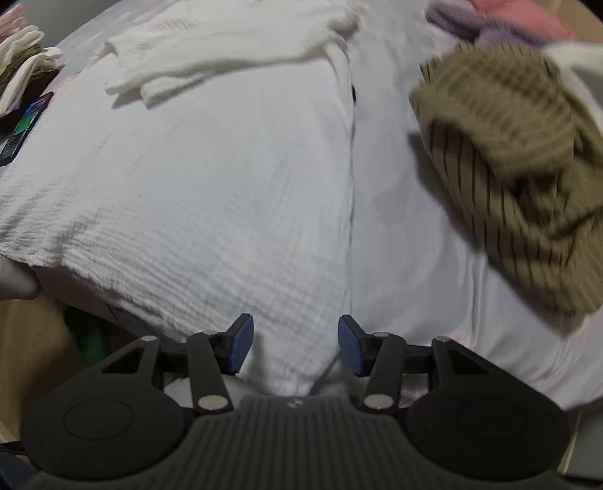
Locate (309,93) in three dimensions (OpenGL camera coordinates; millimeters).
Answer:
(10, 157, -241)

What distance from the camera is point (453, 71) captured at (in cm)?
20.1

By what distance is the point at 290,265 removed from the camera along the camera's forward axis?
18.3 centimetres

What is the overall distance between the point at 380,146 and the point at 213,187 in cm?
14.5

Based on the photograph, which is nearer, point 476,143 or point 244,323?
point 244,323

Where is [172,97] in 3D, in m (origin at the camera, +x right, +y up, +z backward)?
(-0.138, 0.172, -0.250)

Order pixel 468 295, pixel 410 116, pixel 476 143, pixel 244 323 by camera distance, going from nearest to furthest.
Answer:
pixel 244 323
pixel 476 143
pixel 468 295
pixel 410 116

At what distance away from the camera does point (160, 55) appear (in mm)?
250

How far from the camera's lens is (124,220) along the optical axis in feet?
0.65

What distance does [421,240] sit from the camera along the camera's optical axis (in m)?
0.19

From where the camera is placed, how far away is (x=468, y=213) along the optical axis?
0.18m

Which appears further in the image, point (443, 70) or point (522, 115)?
point (443, 70)

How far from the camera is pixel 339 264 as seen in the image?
185 mm

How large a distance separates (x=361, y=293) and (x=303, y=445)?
14.3 cm

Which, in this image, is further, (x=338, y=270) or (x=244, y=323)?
(x=338, y=270)

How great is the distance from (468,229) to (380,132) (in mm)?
116

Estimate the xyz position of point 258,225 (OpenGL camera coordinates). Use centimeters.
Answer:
(-2.8, 2.1, -19.3)

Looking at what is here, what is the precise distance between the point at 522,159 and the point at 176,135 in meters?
0.28

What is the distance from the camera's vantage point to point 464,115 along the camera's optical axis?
153 millimetres

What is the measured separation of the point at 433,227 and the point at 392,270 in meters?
0.05

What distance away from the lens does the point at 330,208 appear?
0.646ft

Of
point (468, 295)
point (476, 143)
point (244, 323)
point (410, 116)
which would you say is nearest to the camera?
point (244, 323)

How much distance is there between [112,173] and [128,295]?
12.1cm
